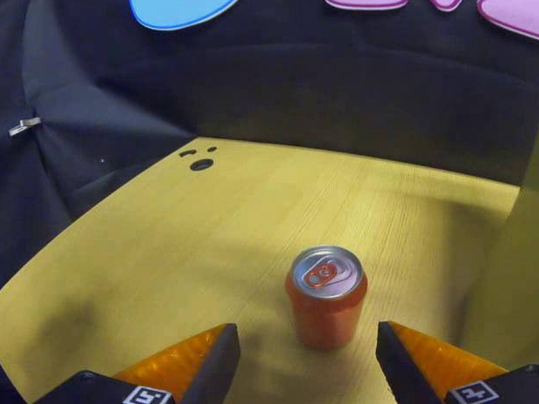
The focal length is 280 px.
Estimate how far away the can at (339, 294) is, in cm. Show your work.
Real size ≈ 5.4 cm
Edges: (292, 305), (367, 288)
Size in the image = sqrt((367 - 292)^2 + (305 - 288)^2) = 77 px
Depth = focal length * real size / size in the image = 280 * 5.4 / 77 = 19.6 cm
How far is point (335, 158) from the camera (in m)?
0.56
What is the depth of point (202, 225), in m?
0.42
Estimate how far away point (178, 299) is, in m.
0.30
